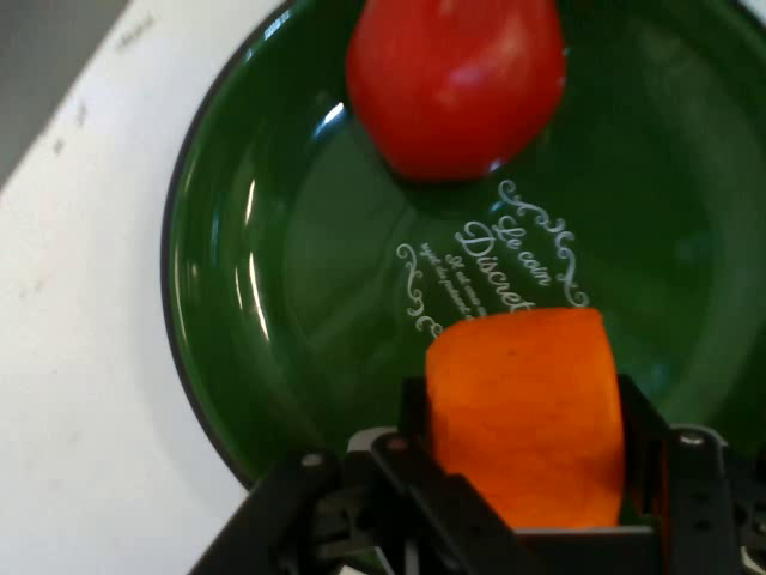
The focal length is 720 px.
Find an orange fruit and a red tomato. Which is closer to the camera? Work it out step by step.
Orange fruit: pixel (527, 413), depth: about 15.6 cm
Red tomato: pixel (455, 78), depth: about 20.9 cm
Comparison: 15.6 < 20.9
Answer: orange fruit
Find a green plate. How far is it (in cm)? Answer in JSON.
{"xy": [265, 286], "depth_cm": 26.8}
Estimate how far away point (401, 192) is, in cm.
26.8
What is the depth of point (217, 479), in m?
0.274
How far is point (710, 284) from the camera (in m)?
0.247
